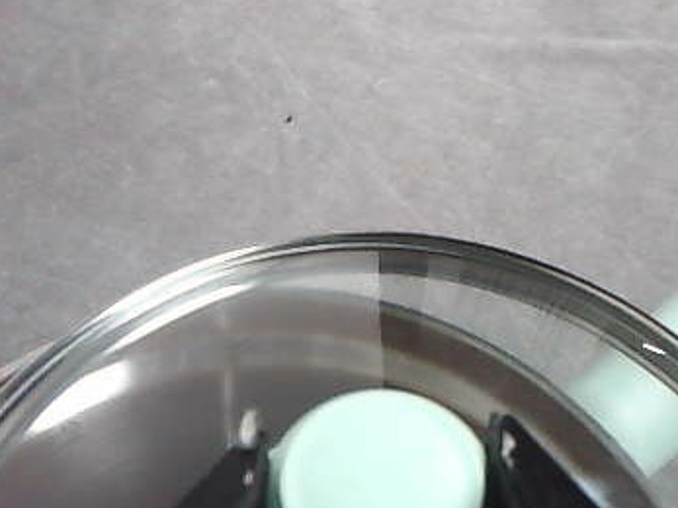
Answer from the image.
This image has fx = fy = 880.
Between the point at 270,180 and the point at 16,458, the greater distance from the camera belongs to the point at 270,180.
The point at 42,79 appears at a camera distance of 471 millimetres.
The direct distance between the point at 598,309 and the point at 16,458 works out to 121 millimetres.
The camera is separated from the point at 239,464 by 108 millimetres.
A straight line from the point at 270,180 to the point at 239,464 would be 325 millimetres long.
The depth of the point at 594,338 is 188 millimetres.
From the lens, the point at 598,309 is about 190 millimetres away.
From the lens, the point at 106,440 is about 177 millimetres away.
